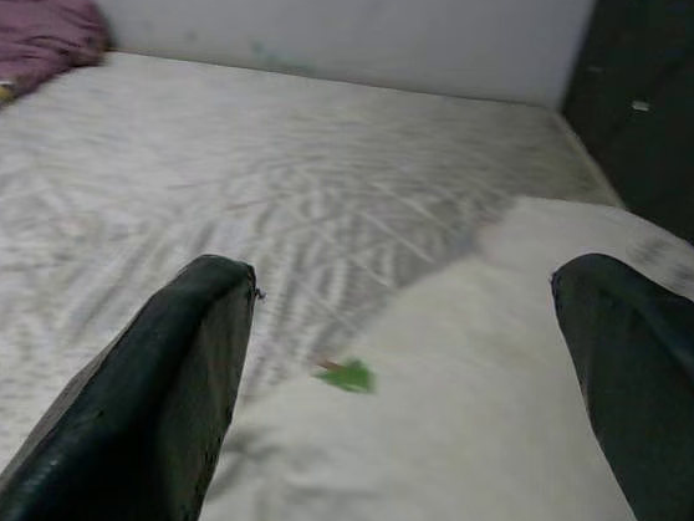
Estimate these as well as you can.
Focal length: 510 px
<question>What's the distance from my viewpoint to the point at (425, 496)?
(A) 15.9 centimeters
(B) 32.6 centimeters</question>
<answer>(B) 32.6 centimeters</answer>
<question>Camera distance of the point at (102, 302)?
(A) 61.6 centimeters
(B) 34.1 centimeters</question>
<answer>(A) 61.6 centimeters</answer>
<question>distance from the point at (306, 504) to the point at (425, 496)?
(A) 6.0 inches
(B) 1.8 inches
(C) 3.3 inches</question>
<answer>(C) 3.3 inches</answer>
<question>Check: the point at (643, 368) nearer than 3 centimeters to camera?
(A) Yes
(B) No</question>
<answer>(B) No</answer>
